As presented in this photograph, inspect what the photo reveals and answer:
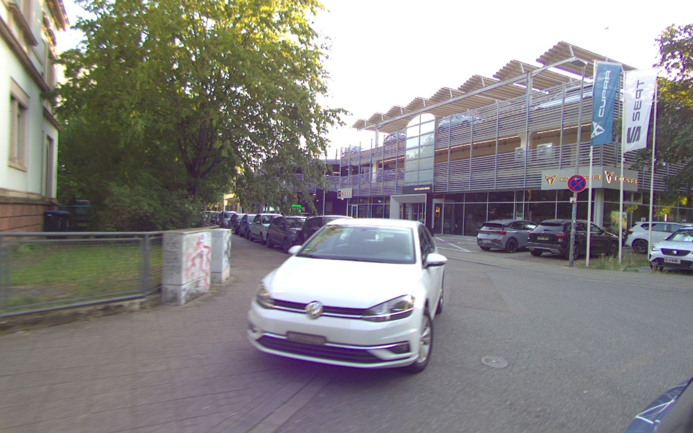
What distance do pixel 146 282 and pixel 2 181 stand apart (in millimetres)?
5217

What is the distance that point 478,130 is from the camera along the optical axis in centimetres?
2778

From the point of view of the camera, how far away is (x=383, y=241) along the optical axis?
6.66m

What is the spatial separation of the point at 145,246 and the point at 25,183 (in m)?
8.12

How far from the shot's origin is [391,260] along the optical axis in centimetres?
427

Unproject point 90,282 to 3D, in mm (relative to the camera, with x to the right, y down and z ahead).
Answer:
(-3990, 988, 6047)

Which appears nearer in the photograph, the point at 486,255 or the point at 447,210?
the point at 486,255

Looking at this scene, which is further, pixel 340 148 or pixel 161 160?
pixel 340 148

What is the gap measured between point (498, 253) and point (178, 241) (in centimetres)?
1458

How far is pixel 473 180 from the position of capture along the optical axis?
27334 millimetres

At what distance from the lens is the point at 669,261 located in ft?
44.2

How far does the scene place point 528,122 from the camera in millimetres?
23788

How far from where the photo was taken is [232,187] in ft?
71.7

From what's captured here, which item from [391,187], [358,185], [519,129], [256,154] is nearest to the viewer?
[256,154]

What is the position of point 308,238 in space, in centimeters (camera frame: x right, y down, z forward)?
(-48, 26, 496)

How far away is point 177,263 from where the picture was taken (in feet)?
19.5

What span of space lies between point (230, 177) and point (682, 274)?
1908cm

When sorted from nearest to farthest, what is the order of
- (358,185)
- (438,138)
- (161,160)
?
(161,160) < (438,138) < (358,185)

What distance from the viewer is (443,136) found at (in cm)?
3025

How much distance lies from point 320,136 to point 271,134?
2.60 m

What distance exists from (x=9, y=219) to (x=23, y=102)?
346cm

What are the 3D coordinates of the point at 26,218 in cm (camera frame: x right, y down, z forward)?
(-866, 4, 1040)
